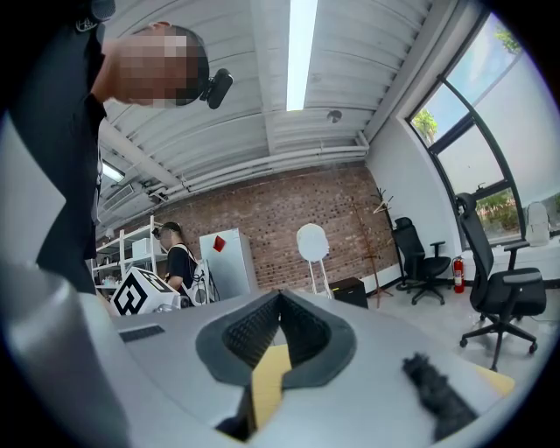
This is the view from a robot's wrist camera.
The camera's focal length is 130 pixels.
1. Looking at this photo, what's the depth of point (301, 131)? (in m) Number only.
1.95
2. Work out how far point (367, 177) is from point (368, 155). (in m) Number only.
0.49
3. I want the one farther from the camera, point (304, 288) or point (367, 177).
point (367, 177)
